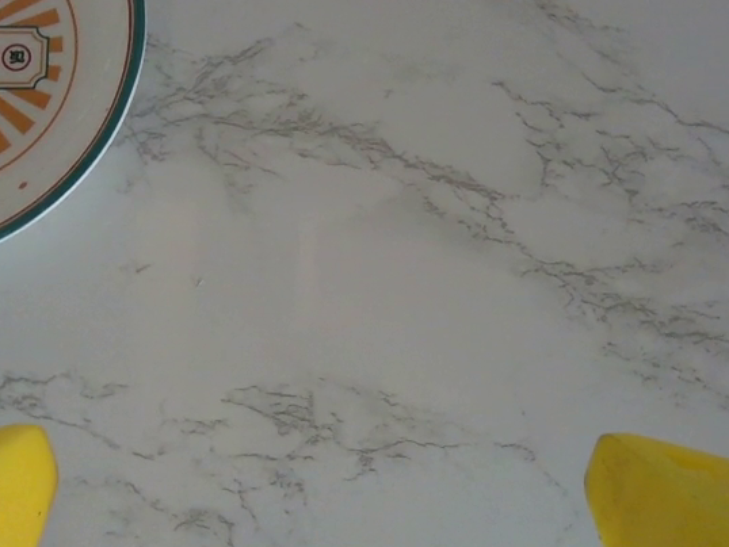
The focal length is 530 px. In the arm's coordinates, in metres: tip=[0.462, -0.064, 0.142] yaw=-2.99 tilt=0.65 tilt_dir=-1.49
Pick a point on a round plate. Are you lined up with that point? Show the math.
Round plate: at (12, 65)
Going straight down, the gripper lands at: (306, 404)
Gap right in the picture ≈ -0.133 m
Gap up in the picture ≈ 0.146 m
Picture right, in the arm's axes = (cos(yaw), sin(yaw)) = (cos(-2.99), sin(-2.99)) = (-0.989, -0.151)
Picture up, in the arm's axes = (-sin(yaw), cos(yaw)) = (0.151, -0.989)
Move = gap right × picture right + gap up × picture up = -0.133 × (-0.989, -0.151) + 0.146 × (0.151, -0.989) = (0.154, -0.124) m
Goal = tip + move = (0.462, -0.064) + (0.154, -0.124) = (0.616, -0.188) m
Length of the move = √(0.154² + (-0.124)²) = 0.198 m
Lined up (within 0.02 m)? 0.198 ≥ 0.02, so no
